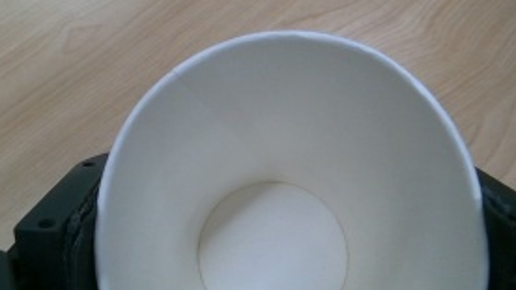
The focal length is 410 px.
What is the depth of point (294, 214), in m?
0.136
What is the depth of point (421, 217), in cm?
8.7
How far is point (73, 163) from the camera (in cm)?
16.6
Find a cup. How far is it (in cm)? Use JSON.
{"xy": [290, 229], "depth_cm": 13.4}
